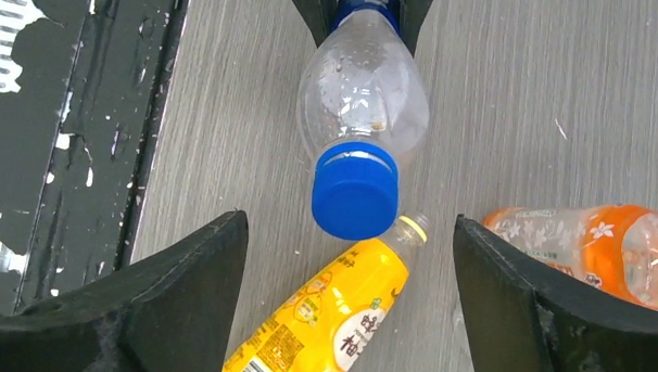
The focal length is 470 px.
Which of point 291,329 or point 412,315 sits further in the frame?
point 412,315

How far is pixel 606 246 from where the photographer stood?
0.889ft

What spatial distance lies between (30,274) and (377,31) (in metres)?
0.318

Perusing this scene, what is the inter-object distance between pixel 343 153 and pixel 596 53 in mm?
444

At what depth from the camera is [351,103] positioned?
180mm

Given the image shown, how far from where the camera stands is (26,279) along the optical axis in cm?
35.8

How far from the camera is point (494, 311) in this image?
0.099m

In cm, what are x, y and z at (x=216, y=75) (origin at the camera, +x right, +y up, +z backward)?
(-9.4, 9.3, -39.7)

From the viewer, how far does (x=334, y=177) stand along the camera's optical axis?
0.505 feet

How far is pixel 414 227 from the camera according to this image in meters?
0.386

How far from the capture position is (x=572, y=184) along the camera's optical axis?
18.15 inches

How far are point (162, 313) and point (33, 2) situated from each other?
1.247 feet

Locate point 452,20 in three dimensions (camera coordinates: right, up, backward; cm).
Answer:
(12.0, 16.2, -44.6)

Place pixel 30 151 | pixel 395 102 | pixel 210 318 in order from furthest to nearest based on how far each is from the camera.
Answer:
pixel 30 151 > pixel 395 102 > pixel 210 318

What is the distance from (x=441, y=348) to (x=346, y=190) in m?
0.319

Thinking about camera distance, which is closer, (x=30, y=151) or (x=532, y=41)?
(x=30, y=151)

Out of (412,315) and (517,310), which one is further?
(412,315)

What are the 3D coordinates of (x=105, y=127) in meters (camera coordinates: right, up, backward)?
(-0.174, 0.046, -0.376)

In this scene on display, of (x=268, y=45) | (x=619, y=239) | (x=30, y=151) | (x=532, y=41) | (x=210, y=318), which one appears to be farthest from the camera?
(x=532, y=41)

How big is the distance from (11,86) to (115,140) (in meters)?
0.083

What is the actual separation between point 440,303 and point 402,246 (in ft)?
0.257

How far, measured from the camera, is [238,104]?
0.399 metres

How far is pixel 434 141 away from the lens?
0.433 m
